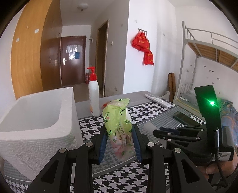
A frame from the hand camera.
Q: Next: the spot at x=145, y=52 or the green tissue pack at x=119, y=123, which is closer to the camera?
A: green tissue pack at x=119, y=123
Q: At what distance from the camera does the spot at x=127, y=121 appear? (in m)
A: 0.11
Q: Distance, the spot at x=145, y=52 to the spot at x=127, y=54? (in m)
A: 0.34
Q: Tell me which of the spot at x=127, y=54 and the spot at x=162, y=118 is more distant from the lens.
A: spot at x=127, y=54
Q: Quick check: how far is the spot at x=47, y=84 from the green tissue pack at x=119, y=123? (in m)
A: 1.71
Q: So how far away from us is the spot at x=81, y=72 in this picture? (in m)
A: 3.37
Q: How far into the scene is the spot at x=194, y=97, counting from the camera? (in m)
A: 1.29
